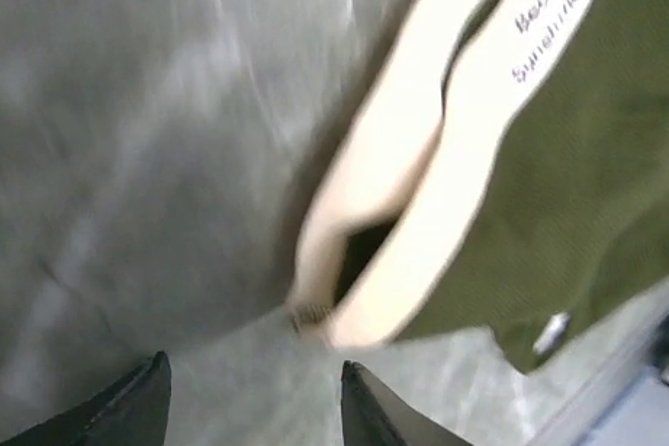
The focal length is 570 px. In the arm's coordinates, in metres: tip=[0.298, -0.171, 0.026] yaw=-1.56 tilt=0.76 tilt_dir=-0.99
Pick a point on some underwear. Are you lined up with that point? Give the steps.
Underwear: pixel (598, 141)
Going straight down, the gripper lands at: (216, 342)
Gap right in the picture ≈ 0.158 m
Gap up in the picture ≈ 0.039 m
Picture right, in the arm's axes = (cos(yaw), sin(yaw)) = (cos(-1.56), sin(-1.56)) = (0.011, -1.000)
Picture up, in the arm's axes = (-sin(yaw), cos(yaw)) = (1.000, 0.011)
Move = gap right × picture right + gap up × picture up = 0.158 × (0.011, -1.000) + 0.039 × (1.000, 0.011) = (0.041, -0.158) m
Target = tip + move = (0.298, -0.171) + (0.041, -0.158) = (0.339, -0.329) m
Distance to move = √(0.041² + (-0.158)²) = 0.163 m
Lined up (within 0.02 m)? 0.163 ≥ 0.02, so no
